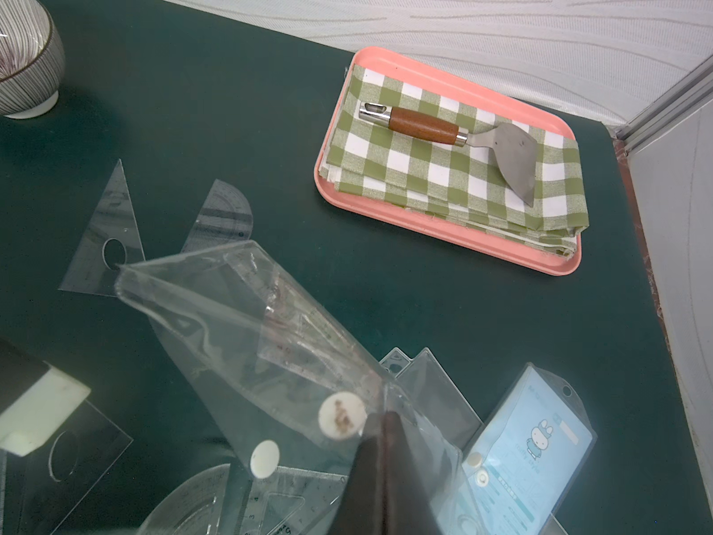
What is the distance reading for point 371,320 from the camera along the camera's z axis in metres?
0.28

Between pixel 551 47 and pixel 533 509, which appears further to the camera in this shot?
pixel 551 47

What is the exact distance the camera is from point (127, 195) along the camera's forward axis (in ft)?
0.95

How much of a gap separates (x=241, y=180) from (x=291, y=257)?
0.09 meters

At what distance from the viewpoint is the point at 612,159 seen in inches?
16.13

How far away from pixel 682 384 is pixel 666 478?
0.386ft

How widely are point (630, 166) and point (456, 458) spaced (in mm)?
509

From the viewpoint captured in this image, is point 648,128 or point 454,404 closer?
point 454,404

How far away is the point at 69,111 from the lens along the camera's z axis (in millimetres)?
304

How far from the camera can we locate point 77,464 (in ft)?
0.73

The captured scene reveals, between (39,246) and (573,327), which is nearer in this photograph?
(39,246)

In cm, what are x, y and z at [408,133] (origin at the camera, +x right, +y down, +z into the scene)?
(6.2, -14.5, 34.2)

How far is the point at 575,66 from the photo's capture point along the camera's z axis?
0.38m

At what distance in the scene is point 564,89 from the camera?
40.5 cm

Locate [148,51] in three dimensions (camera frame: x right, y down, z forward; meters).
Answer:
(-0.225, -0.219, 0.341)

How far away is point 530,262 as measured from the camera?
318 millimetres

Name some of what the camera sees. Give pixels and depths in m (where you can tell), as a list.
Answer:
- clear ruler-set pouch (255, 323)
- worktop (450, 301): 0.302 m

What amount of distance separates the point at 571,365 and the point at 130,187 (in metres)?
0.46
